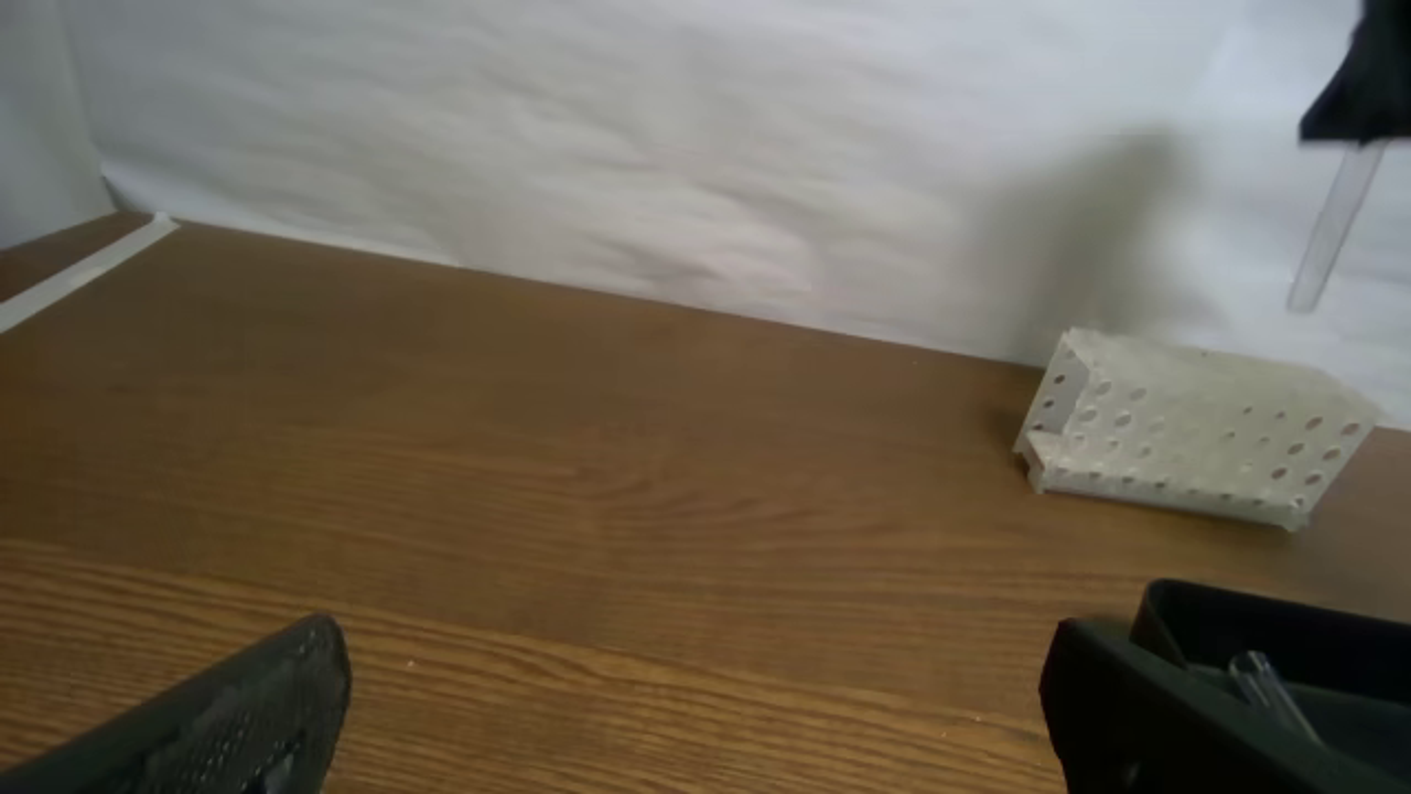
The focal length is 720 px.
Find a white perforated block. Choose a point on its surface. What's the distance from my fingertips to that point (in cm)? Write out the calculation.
Where the fingertips would meet: pixel (692, 663), depth: about 9.6 cm
White perforated block: pixel (1169, 426), depth: about 44.2 cm
Forward = object depth - fingertip depth = 44.2 - 9.6 = 34.6 cm
Right of the fingertips: about 29.8 cm
Down from the fingertips: about -1.8 cm
Total distance = sqrt(forward^2 + right^2 + down^2) = sqrt(34.6^2 + 29.8^2 + (-1.8)^2) = 45.7 cm
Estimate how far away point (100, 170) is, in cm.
63.8
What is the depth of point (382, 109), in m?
0.587
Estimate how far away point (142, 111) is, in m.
0.610
